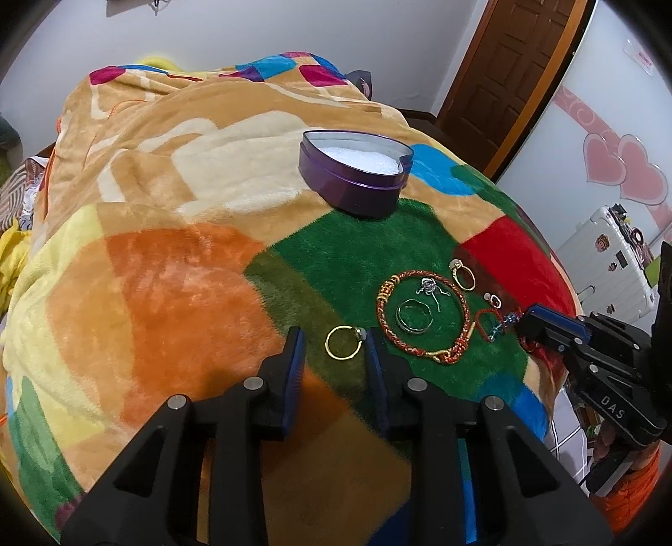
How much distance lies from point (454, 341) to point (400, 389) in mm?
74

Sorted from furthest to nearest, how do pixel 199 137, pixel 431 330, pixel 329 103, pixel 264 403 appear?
pixel 329 103
pixel 199 137
pixel 431 330
pixel 264 403

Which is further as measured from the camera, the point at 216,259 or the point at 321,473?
the point at 216,259

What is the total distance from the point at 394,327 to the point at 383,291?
0.89 inches

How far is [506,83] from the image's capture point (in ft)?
3.682

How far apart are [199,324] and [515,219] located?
314 mm

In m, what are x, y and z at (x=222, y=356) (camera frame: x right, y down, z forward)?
(-0.044, 0.033, 0.089)

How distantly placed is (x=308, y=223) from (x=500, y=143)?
191.0 cm

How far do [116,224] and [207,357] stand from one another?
0.340 ft

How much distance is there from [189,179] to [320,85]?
54.7cm

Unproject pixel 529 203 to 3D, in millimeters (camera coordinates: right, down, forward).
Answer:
(881, -305, 907)

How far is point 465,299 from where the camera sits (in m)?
0.158

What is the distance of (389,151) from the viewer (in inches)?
8.55

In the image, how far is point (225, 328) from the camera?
98 millimetres

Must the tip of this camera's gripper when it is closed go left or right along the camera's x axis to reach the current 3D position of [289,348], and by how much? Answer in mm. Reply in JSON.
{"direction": "left", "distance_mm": 19}

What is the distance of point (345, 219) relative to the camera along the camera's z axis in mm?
184

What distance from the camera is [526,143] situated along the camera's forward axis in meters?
0.807

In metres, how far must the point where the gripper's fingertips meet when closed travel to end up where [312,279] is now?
0.036

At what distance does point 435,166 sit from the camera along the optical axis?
0.269m

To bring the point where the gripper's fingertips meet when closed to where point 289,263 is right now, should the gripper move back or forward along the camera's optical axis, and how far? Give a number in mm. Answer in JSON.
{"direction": "forward", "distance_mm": 19}

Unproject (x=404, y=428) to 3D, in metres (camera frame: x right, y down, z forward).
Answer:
(0.020, 0.046, 0.064)

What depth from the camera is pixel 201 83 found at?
24.7 cm

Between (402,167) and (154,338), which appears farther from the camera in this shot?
(402,167)

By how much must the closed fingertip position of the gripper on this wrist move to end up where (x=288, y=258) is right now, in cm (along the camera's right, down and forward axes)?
(-2.8, -4.2, 2.2)

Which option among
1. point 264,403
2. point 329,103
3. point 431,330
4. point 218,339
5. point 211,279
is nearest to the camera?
point 264,403

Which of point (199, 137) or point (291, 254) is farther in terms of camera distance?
point (199, 137)

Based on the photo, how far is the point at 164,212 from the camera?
0.137m
